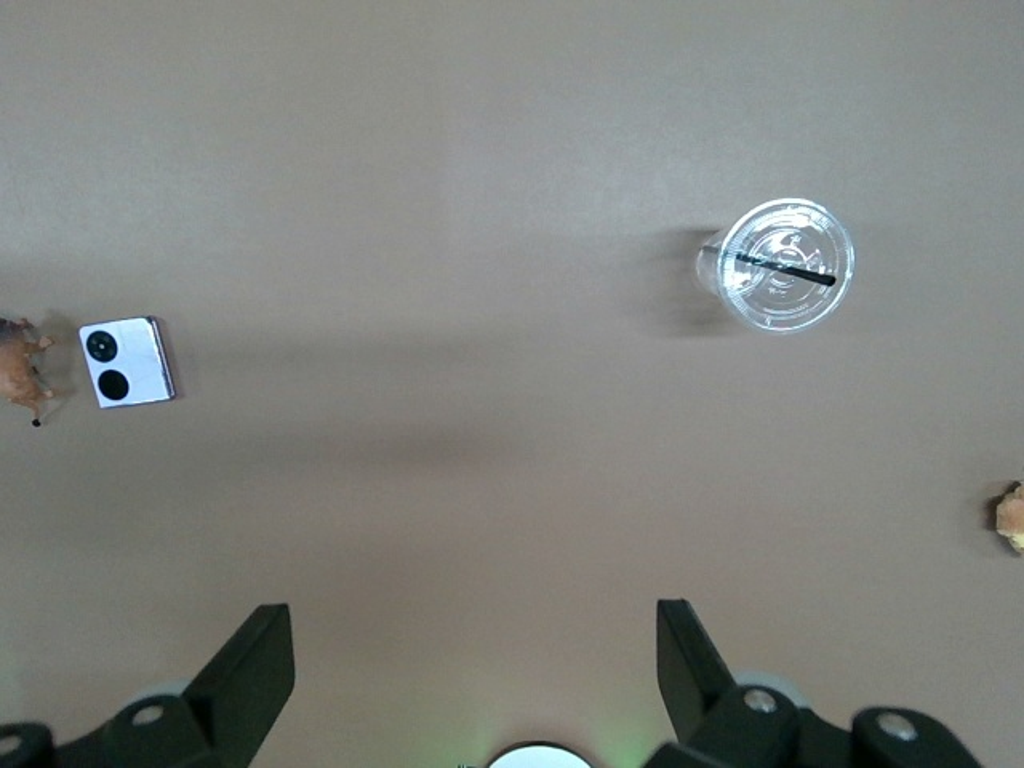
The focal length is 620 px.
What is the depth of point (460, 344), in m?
0.61
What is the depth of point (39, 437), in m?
0.65
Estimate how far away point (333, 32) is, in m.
0.55
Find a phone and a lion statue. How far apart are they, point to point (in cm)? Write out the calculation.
Phone: at (127, 364), depth ≈ 61.2 cm
Lion statue: at (21, 367), depth ≈ 61.3 cm
Difference across the image ≈ 10.7 cm
Depth difference = 61.3 - 61.2 = 0.1 cm
Total distance = sqrt(difference across the image^2 + depth difference^2) = sqrt(10.7^2 + 0.1^2) = 10.7 cm
